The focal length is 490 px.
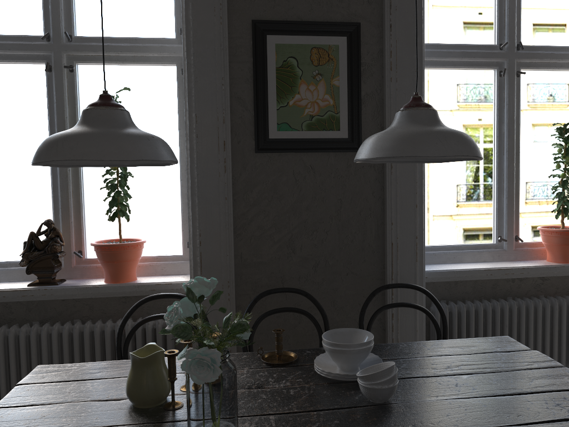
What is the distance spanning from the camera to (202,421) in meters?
1.25

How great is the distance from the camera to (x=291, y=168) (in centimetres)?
237

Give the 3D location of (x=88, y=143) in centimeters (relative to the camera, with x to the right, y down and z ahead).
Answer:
(-53, -17, 120)

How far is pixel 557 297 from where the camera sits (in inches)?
110

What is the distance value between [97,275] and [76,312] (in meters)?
0.23

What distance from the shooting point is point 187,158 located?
90.7 inches

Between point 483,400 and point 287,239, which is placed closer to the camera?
point 483,400

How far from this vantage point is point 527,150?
22.2 feet

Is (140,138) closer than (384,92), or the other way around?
(140,138)

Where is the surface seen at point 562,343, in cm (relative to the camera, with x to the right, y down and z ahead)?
(143, 72, 275)

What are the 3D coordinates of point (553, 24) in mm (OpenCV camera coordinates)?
(3367, -2575, 6697)

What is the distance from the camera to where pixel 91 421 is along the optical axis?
140cm

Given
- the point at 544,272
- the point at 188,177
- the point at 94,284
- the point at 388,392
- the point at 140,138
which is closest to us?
the point at 140,138

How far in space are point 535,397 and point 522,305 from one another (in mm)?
1297

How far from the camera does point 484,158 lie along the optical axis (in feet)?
21.9

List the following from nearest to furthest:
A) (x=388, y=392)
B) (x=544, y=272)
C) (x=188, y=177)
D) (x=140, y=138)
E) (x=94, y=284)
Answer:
(x=140, y=138) → (x=388, y=392) → (x=188, y=177) → (x=94, y=284) → (x=544, y=272)

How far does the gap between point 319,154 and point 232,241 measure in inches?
23.3

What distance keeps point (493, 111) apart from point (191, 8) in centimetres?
182

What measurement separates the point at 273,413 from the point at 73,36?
86.7 inches

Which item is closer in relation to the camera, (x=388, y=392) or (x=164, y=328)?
(x=164, y=328)

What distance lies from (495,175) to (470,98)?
13.3 feet

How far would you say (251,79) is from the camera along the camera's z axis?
2.32 m

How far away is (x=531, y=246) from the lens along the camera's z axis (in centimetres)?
299
